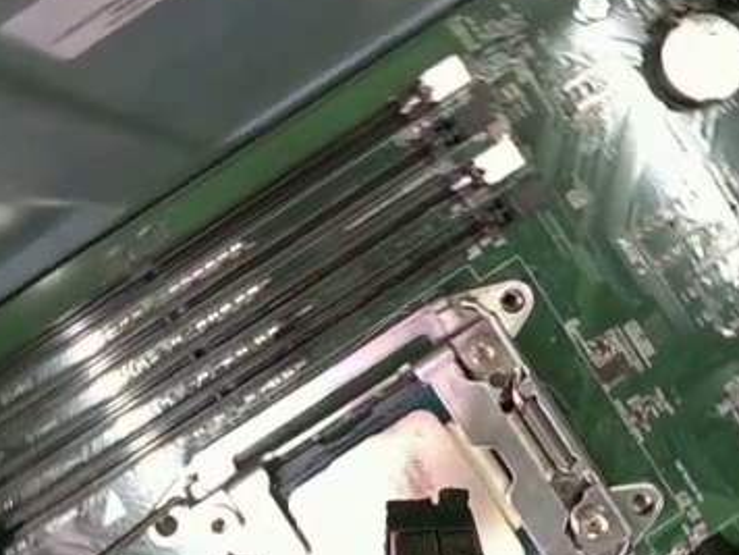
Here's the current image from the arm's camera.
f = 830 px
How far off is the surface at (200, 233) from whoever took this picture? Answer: ~7.3 inches
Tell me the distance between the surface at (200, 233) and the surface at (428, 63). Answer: ~2.5 inches
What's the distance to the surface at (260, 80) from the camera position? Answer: ~5.8 inches
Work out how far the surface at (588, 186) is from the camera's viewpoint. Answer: ~7.4 inches
